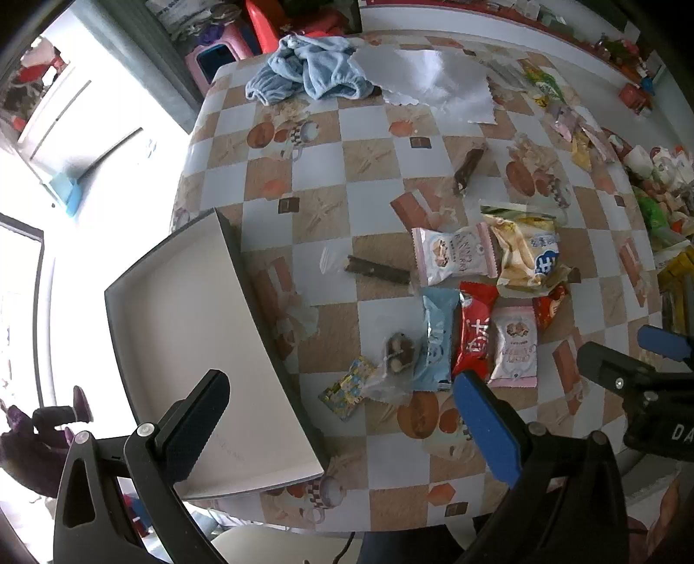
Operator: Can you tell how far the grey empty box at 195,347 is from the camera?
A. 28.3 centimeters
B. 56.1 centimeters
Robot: A
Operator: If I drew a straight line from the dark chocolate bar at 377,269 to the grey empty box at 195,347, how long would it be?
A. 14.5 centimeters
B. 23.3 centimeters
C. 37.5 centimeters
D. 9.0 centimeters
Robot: B
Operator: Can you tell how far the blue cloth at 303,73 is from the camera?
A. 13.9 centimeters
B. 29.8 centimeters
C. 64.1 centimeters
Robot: B
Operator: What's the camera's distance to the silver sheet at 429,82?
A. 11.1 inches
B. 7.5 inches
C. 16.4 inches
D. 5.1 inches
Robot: A
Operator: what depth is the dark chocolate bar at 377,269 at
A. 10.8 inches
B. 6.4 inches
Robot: A
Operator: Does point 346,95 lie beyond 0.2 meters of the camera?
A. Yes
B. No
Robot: A
